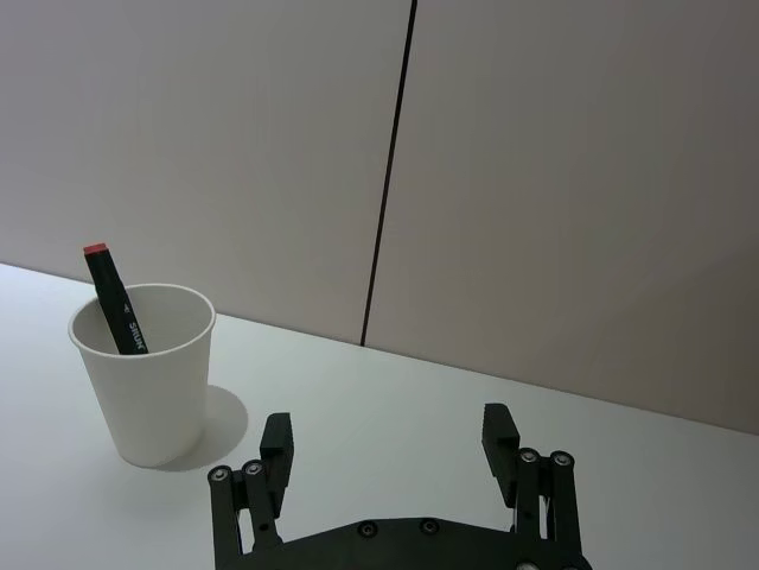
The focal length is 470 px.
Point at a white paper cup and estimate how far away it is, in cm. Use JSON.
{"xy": [148, 380], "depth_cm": 28.9}
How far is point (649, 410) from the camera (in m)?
0.48
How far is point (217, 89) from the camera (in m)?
0.41
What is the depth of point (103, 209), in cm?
48.8
